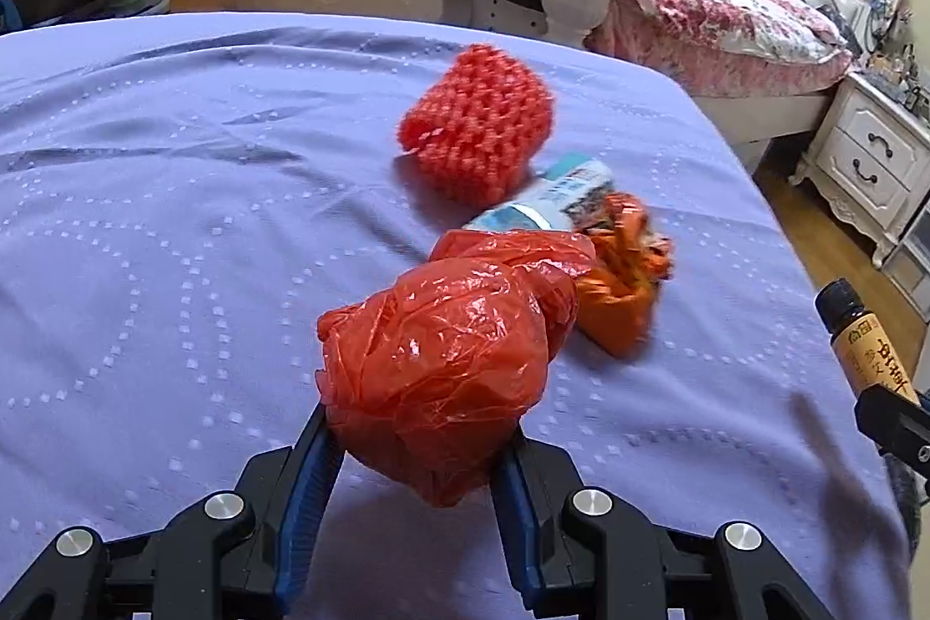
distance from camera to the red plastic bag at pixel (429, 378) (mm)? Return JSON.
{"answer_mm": 87}
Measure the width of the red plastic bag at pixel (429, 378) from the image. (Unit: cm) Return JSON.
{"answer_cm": 3.7}
